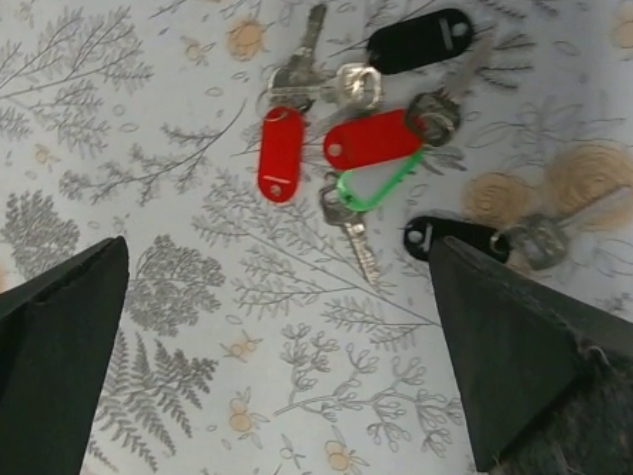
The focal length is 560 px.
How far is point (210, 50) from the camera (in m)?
0.288
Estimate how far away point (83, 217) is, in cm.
32.8
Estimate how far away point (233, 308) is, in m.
0.305
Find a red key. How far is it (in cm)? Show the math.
Position in the image: (282, 127)
Opposite edges: (276, 201), (286, 107)
Span in the image = sqrt((286 - 276)^2 + (201 - 107)^2) = 95 px
True span: about 4.8 cm
Distance = focal length * true span / span in the image = 560 * 4.8 / 95 = 28.3 cm
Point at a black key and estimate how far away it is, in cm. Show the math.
Position in the image: (438, 36)
Opposite edges: (368, 58), (473, 25)
Span in the image = sqrt((473 - 368)^2 + (58 - 25)^2) = 110 px
True span: about 4.8 cm
Distance = focal length * true span / span in the image = 560 * 4.8 / 110 = 24.4 cm
